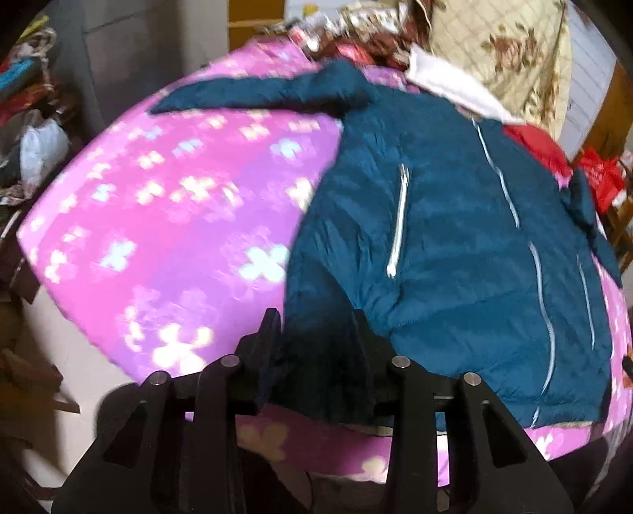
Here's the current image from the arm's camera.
**What is the range offset of the point at (172, 177) behind the point at (212, 321)?
[1] 11.4 centimeters [2] 8.0 centimeters**
2

**Is the point at (358, 255) out past 37 centimeters from the camera?
[1] No [2] Yes**
1

**How far away from the viewer does the point at (214, 189) sit?
[1] 11.0 centimeters [2] 23.9 centimeters**
2

**What's the distance to the point at (357, 147) from the camera position?
[1] 24.7 centimeters [2] 13.9 centimeters**
1

**Is the point at (362, 302) less than 30 centimeters away from where the picture was taken?
[1] Yes [2] No**
1

